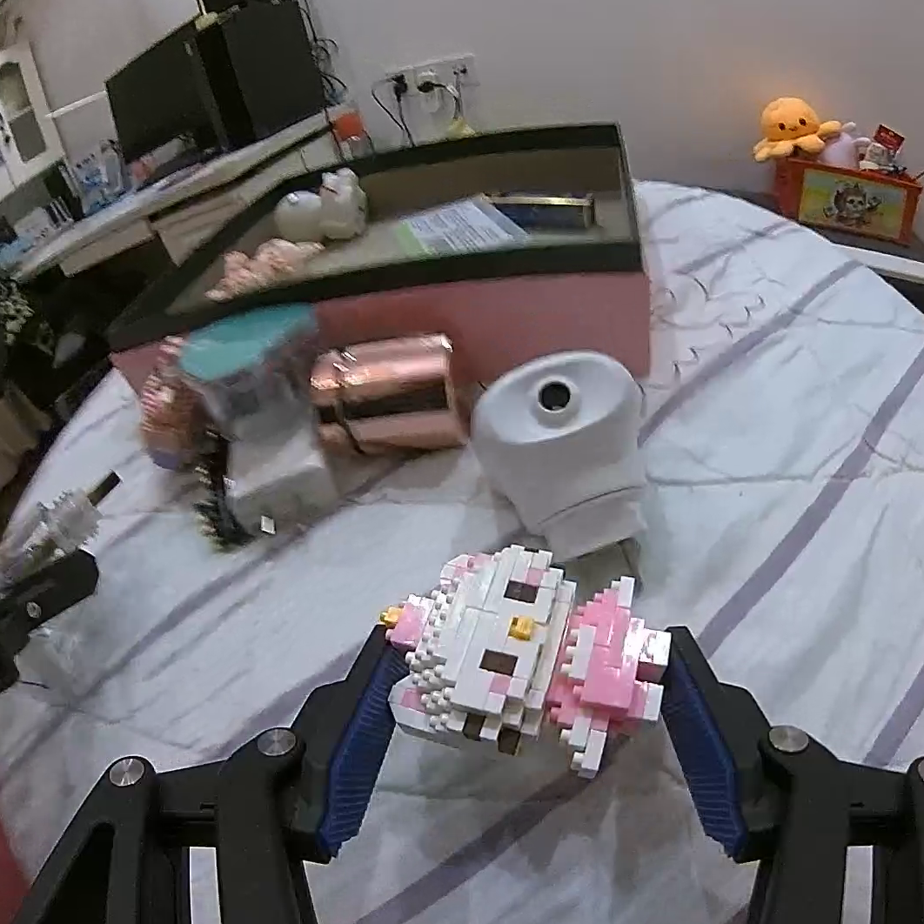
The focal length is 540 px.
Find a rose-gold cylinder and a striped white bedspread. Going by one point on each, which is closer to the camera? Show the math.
Rose-gold cylinder: pixel (380, 396), depth ≈ 17.7 cm
Striped white bedspread: pixel (844, 538), depth ≈ 14.8 cm
Compare the depths: 14.8 < 17.7
Closer: striped white bedspread
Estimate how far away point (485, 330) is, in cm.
20.0
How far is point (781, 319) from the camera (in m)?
0.223
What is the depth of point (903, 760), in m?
0.102
